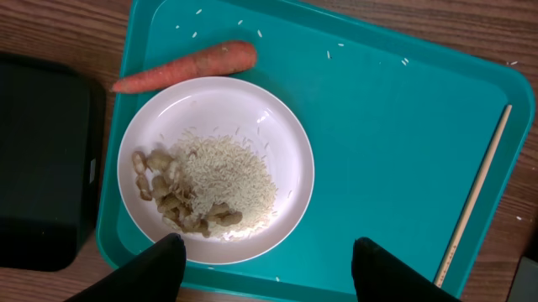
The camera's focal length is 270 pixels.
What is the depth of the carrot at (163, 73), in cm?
23.3
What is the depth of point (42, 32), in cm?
24.3
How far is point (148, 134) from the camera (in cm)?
25.7
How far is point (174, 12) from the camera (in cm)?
24.7
